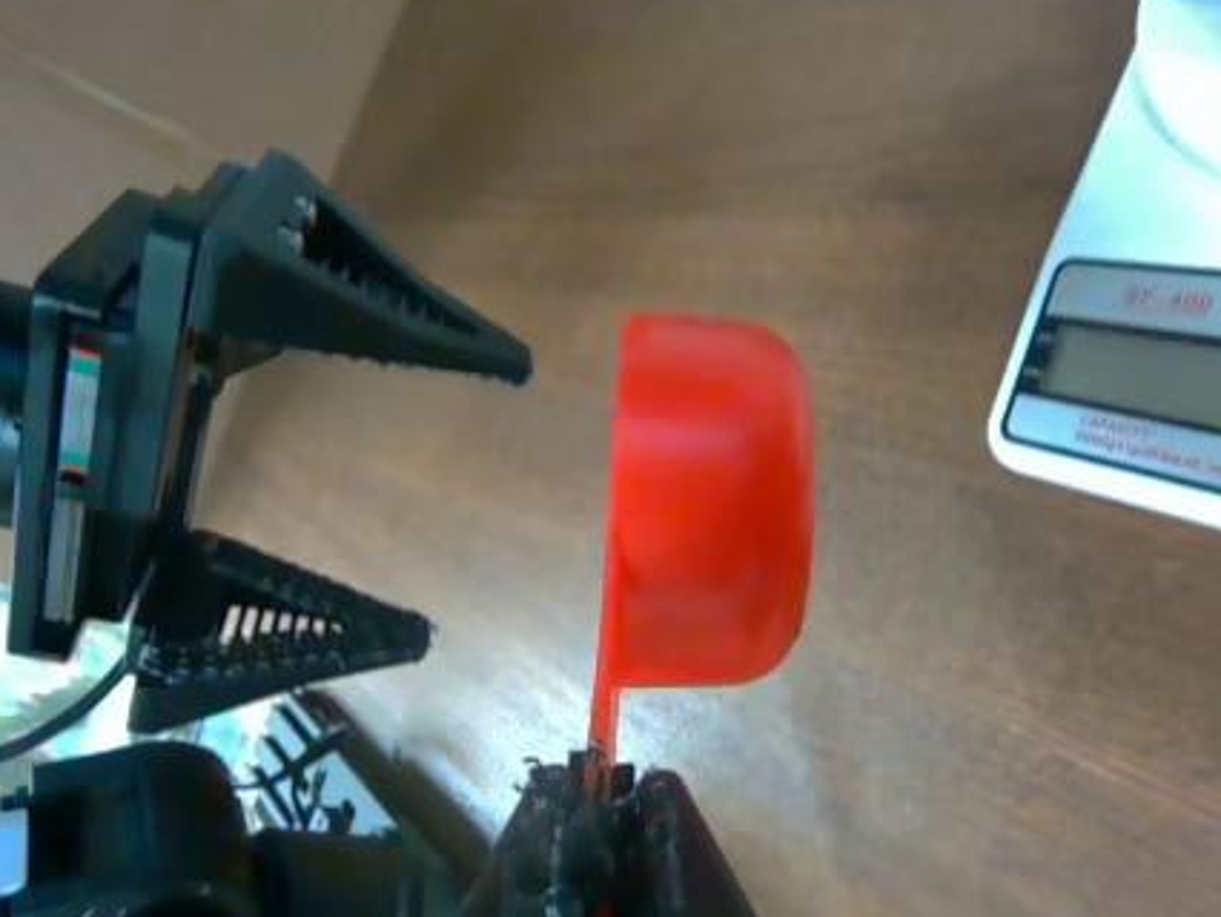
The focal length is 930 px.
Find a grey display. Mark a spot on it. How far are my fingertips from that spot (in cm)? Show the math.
Where the fingertips would meet: at (620, 816), depth ≈ 9.5 cm
Grey display: at (1176, 379), depth ≈ 24.2 cm
Forward = object depth − fingertip depth = 24.2 − 9.5 = 14.7 cm
Right of the fingertips ≈ 14.5 cm
Down from the fingertips ≈ -6.0 cm
Straight-line distance = √(forward² + right² + down²) = √(14.7² + 14.5² + (-6.0)²) = 21.5 cm
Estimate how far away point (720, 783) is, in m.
0.33
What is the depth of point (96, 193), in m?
0.77
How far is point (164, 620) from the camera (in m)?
0.25
